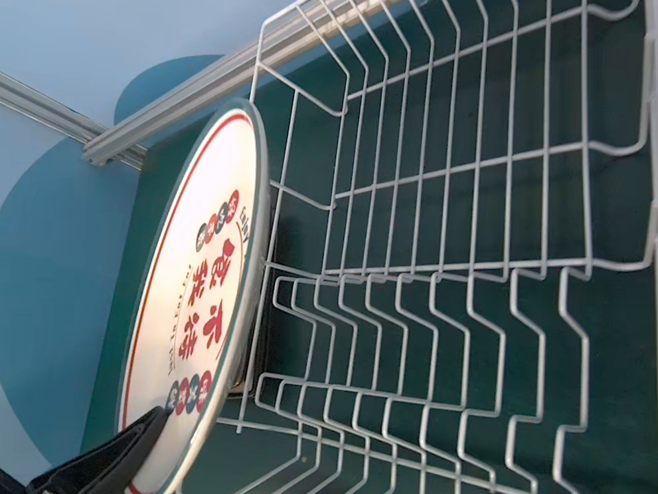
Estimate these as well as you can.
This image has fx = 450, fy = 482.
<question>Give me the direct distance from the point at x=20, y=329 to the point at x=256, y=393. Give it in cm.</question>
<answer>52.3 cm</answer>
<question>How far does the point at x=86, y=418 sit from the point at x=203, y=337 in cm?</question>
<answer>71.7 cm</answer>
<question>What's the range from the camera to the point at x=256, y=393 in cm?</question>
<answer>47.3 cm</answer>
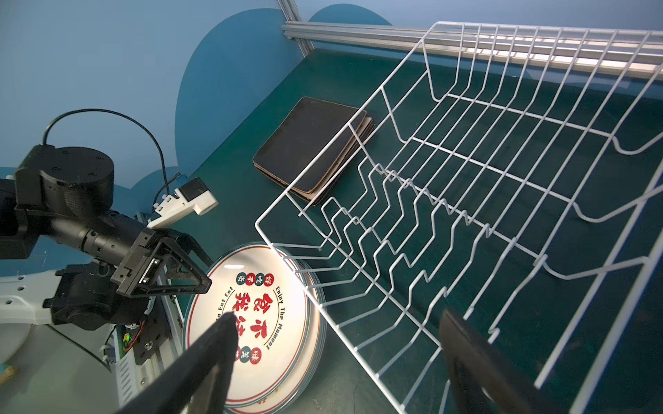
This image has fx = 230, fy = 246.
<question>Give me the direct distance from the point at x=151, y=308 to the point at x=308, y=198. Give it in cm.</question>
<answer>39.5 cm</answer>
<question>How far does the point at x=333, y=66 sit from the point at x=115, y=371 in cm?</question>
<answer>82.5 cm</answer>
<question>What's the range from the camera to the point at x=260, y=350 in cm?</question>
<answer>34.2 cm</answer>
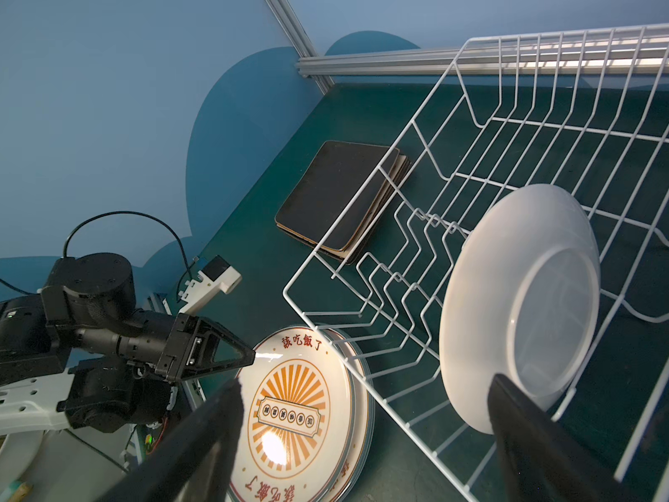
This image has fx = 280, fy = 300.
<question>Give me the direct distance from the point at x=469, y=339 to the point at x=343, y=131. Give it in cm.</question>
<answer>58.2 cm</answer>
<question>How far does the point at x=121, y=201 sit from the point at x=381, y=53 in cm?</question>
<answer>66.3 cm</answer>
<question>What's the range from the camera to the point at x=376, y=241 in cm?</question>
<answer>46.1 cm</answer>
